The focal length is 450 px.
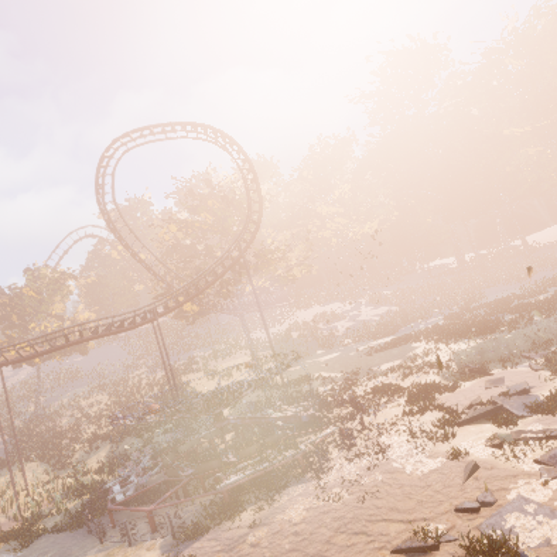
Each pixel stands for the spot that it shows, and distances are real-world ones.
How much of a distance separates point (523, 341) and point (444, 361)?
472 cm

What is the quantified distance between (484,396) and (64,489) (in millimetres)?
25334

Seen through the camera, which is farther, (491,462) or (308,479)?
(308,479)

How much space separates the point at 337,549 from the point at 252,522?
3498 millimetres

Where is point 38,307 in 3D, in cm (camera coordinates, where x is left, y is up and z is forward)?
(2475, -283, 4649)

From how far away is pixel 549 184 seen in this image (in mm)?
66285

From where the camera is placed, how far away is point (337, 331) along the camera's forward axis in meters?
52.8

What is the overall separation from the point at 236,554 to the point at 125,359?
52.7 metres

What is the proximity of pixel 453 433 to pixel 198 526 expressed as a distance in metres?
9.88

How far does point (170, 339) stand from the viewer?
6947cm

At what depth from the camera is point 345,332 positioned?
54.1 metres

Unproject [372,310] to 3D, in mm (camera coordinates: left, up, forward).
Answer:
(-12713, -4060, 62158)

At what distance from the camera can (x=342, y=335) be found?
5281cm

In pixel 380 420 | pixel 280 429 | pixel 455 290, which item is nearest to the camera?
pixel 280 429

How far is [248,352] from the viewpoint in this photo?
55.3 m

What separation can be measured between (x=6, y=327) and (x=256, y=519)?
4401 cm

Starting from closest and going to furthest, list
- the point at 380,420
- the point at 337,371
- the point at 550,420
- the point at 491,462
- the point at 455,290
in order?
the point at 491,462, the point at 550,420, the point at 380,420, the point at 337,371, the point at 455,290

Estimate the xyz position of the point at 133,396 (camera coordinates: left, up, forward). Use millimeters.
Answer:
(14727, -11775, 46578)

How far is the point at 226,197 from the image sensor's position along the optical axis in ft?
143

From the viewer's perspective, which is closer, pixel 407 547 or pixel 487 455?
pixel 407 547

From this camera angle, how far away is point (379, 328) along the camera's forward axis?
2124 inches

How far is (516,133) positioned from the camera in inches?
2353

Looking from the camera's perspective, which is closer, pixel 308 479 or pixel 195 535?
pixel 195 535
